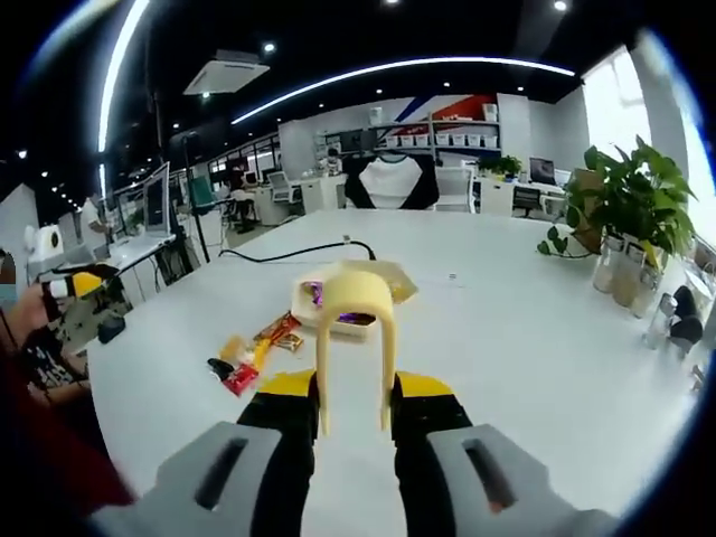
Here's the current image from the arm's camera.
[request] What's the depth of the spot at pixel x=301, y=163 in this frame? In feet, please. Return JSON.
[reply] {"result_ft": 17.7}
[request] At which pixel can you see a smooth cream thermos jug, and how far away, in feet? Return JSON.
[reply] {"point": null, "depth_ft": null}
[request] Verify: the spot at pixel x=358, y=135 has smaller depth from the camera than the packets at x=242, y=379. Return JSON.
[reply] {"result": false}
